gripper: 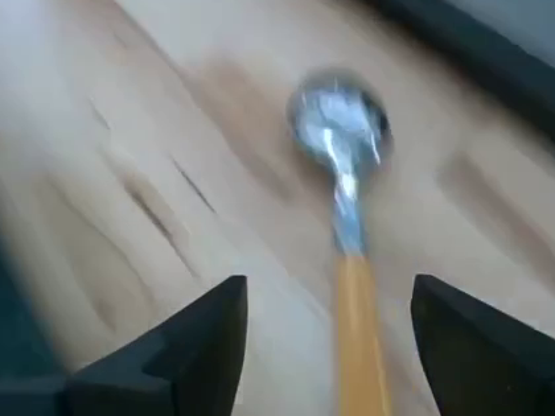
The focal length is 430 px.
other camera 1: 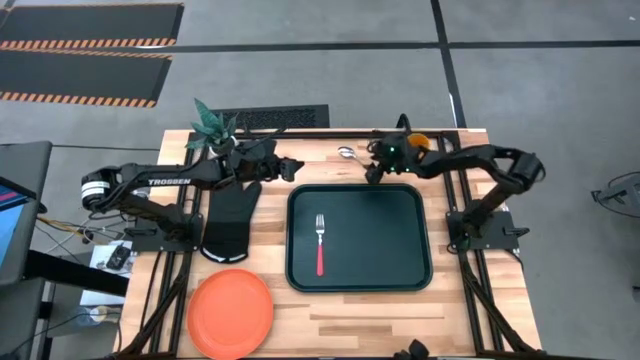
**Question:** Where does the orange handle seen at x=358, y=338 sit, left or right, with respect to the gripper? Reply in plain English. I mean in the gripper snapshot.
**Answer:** The orange handle seen at x=358, y=338 lies to the gripper's right.

